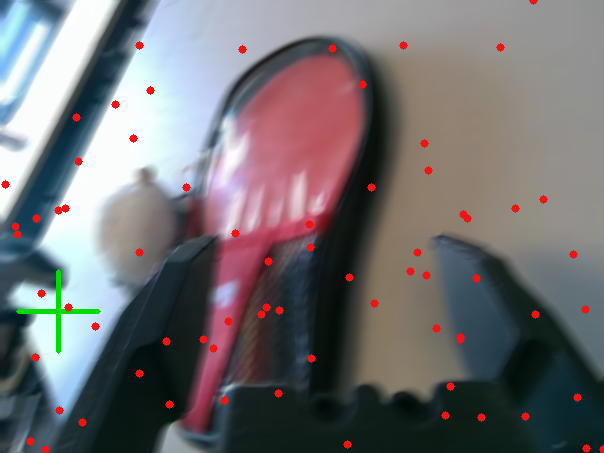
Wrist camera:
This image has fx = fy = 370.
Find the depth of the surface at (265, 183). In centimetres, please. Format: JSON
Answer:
{"result_cm": 25.1}
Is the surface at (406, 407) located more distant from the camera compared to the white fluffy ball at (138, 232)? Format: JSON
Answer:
{"result": false}
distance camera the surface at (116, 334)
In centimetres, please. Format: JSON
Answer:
{"result_cm": 7.7}
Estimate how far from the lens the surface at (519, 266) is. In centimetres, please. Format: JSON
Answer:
{"result_cm": 14.7}
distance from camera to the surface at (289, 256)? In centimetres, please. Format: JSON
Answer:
{"result_cm": 20.8}
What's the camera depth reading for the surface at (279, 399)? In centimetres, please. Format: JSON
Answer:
{"result_cm": 6.0}
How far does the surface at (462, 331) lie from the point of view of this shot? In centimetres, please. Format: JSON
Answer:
{"result_cm": 10.0}
